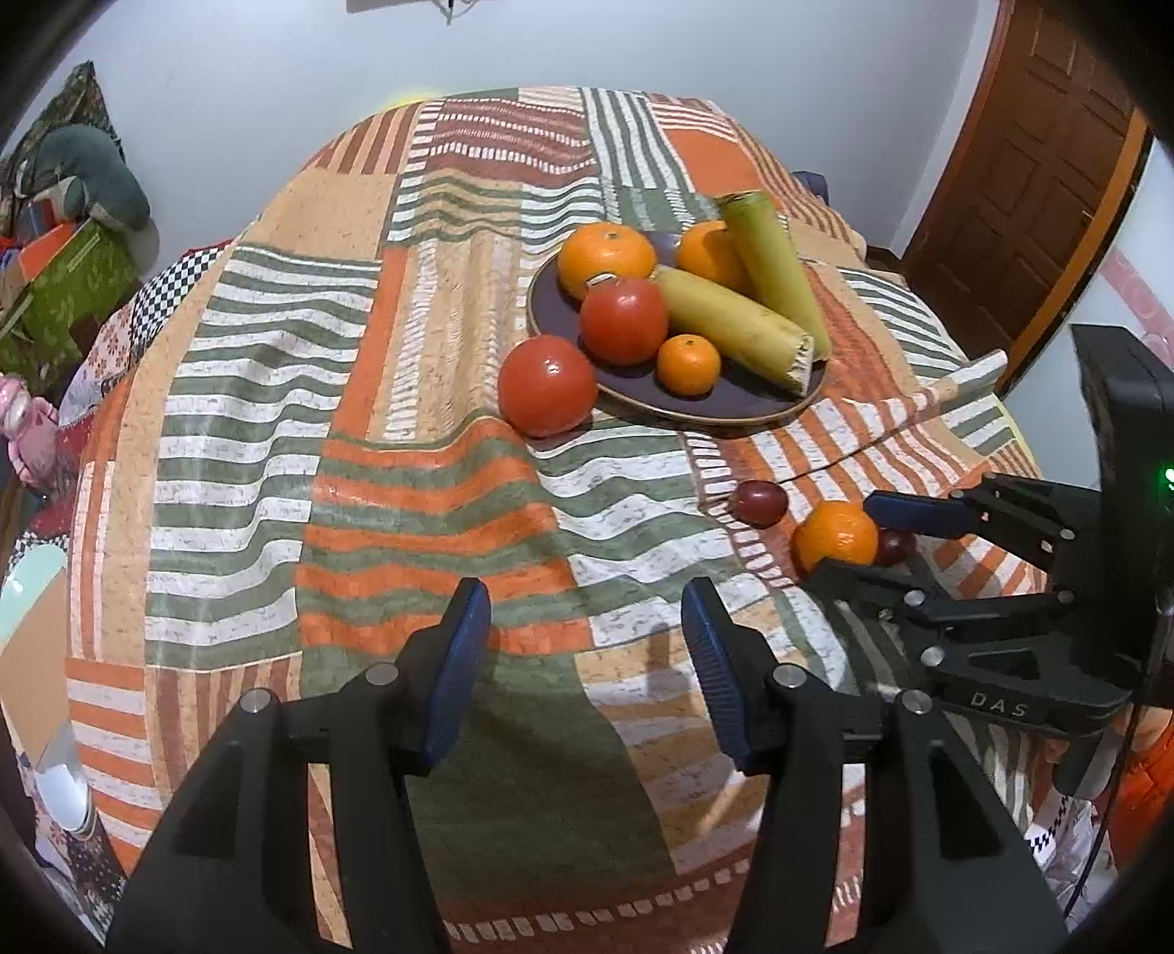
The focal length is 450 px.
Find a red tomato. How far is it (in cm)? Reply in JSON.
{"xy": [548, 389], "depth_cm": 19.4}
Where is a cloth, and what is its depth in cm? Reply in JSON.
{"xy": [303, 465], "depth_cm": 18.2}
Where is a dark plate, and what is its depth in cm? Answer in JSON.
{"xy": [739, 398], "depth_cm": 23.9}
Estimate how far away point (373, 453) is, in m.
0.204
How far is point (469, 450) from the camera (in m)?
0.200
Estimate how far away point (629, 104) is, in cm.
46.4
